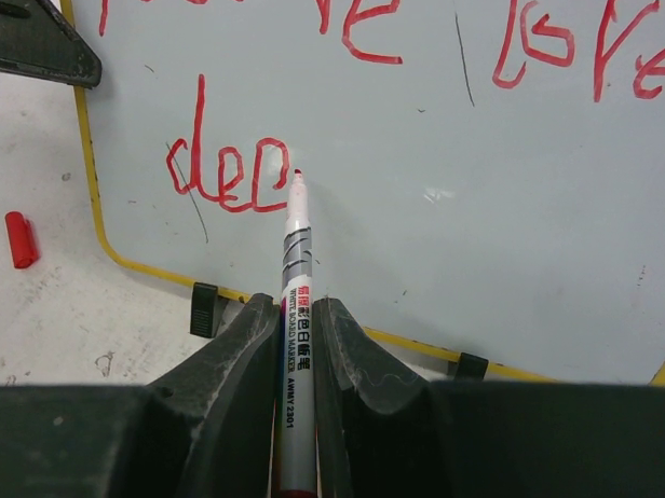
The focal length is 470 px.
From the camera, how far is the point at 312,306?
13.2 centimetres

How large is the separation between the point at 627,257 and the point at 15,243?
34.3cm

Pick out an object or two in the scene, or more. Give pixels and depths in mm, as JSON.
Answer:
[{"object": "whiteboard", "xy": [520, 238], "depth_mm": 203}, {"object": "marker", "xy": [298, 259], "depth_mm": 154}]

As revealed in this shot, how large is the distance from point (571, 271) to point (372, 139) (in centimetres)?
10.1

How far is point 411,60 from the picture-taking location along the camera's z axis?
181 mm

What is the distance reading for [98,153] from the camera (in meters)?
0.237

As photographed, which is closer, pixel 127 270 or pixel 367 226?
pixel 367 226

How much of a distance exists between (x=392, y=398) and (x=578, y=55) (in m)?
0.154

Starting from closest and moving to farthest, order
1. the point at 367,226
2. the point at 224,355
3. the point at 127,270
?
the point at 224,355, the point at 367,226, the point at 127,270

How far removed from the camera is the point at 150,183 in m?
0.239

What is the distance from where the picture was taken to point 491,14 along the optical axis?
6.62 inches

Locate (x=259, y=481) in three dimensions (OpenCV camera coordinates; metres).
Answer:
(-0.013, 0.042, 0.083)

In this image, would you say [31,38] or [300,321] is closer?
[300,321]

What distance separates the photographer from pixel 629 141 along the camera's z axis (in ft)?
0.576

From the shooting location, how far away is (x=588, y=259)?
0.199 metres

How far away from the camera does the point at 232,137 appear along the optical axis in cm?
21.5

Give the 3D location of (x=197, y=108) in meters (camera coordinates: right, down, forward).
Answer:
(-0.063, -0.065, 0.213)

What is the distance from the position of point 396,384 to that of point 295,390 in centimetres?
4.2
